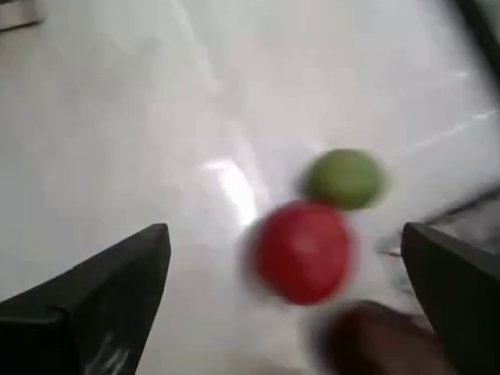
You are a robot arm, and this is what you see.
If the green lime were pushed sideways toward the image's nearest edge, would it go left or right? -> right
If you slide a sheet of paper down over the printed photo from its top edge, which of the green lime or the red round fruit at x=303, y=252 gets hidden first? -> the green lime
